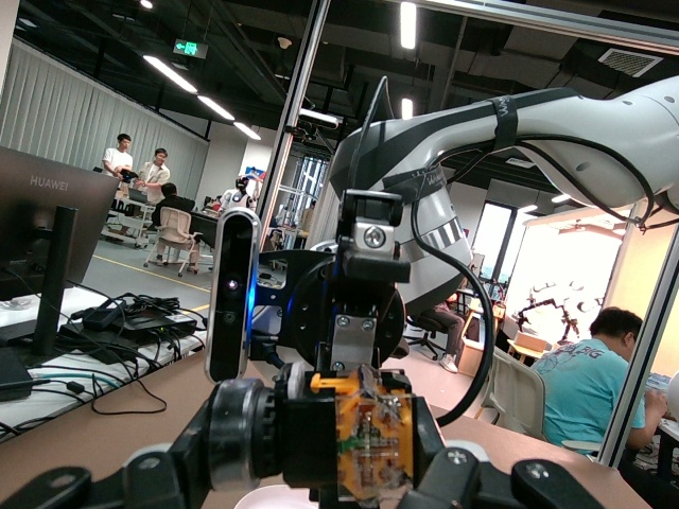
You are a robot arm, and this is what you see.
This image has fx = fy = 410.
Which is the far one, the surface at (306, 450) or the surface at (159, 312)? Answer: surface at (159, 312)
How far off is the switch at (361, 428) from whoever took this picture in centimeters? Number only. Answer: 13
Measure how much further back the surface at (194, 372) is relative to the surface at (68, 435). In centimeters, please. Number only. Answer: 37
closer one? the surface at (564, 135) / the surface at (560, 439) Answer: surface at (564, 135)
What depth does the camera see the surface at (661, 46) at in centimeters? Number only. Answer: 111
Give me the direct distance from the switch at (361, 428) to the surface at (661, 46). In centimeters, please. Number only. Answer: 145
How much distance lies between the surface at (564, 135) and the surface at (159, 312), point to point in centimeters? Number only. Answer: 118
